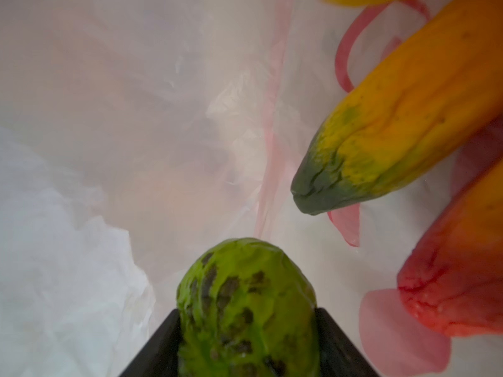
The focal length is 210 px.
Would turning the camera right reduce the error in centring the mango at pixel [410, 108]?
yes
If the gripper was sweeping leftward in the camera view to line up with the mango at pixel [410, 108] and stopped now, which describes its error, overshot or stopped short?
overshot
